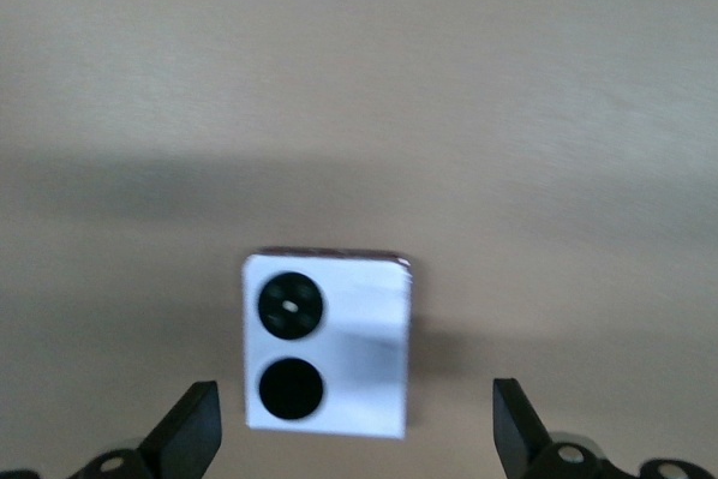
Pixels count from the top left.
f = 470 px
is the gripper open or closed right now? open
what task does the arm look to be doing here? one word grasping
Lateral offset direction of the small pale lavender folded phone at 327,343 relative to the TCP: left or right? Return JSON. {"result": "left"}
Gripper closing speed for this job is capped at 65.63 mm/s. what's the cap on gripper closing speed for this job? The gripper closing speed is capped at 65.63 mm/s.
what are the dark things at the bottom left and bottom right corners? black gripper fingers
